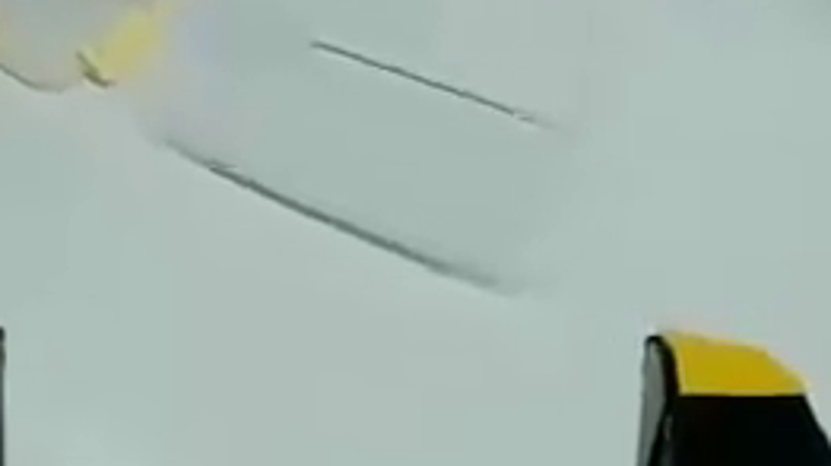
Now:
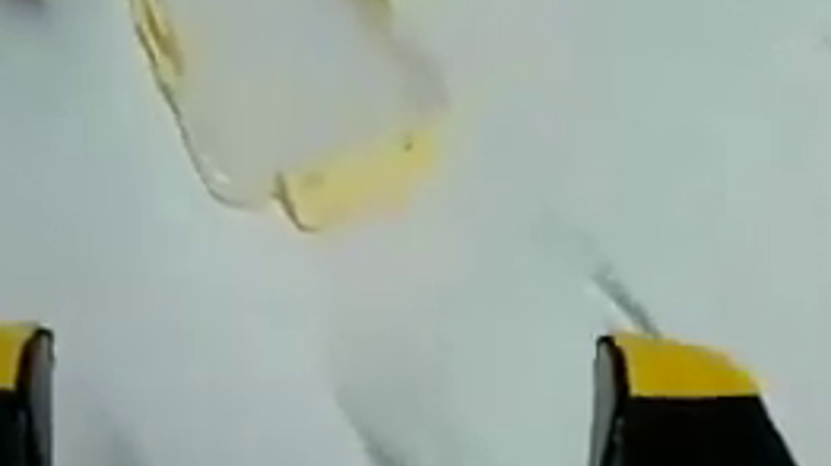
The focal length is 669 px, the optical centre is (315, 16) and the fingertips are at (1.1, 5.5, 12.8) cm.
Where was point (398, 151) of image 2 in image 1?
[145, 23]
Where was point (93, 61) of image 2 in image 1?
out of view
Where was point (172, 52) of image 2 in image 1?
out of view
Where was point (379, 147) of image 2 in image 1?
[131, 27]
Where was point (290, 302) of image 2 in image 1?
[114, 129]
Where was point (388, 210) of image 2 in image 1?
[155, 57]
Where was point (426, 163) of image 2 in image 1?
[171, 25]
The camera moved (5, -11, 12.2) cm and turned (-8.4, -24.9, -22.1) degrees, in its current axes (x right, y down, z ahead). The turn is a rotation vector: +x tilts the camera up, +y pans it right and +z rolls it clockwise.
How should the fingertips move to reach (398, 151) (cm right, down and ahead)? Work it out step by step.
Same point in image 1: (145, 23)
Lens distortion: small
Corrected for the turn = (145, 23) rotated by (8.4, 24.9, 22.1) degrees = (463, -83)
Parallax in y = -83 - 151 = -234 px
Pixels from centre = -83 - 16 = -99 px
Depth = (focal length * move down - pixels from centre * move ahead) / parallax = (669 * (-11) - (-99) * 12.2) / (-234) = (-7359 - (-1207.8)) / (-234) = -6151.2 / (-234) = 26.3 cm
Right of the camera = (x - centre x) * depth / focal length = (398 - 315) * 26.3 / 669 = 3.3 cm
Down from the camera = (y - centre y) * depth / focal length = (151 - 16) * 26.3 / 669 = 5.3 cm
From the fingertips = (right, down, depth) - fingertips = (3.3, 5.3, 26.3) - (1.1, 5.5, 12.8) = (2.2, -0.2, 13.5) cm
Is that point where the fingertips would close? no
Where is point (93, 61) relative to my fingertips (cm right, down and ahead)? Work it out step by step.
Same point in image 1: out of view, so can't triangulate
Depth ≈ 29.4 cm
Right of the camera ≈ -10.2 cm
Down from the camera ≈ 2.1 cm
From the fingertips = (right, down, depth) - fingertips = (-10.2, 2.1, 29.4) - (1.1, 5.5, 12.8) = (-11.3, -3.4, 16.6) cm
Is that point where the fingertips would close? no
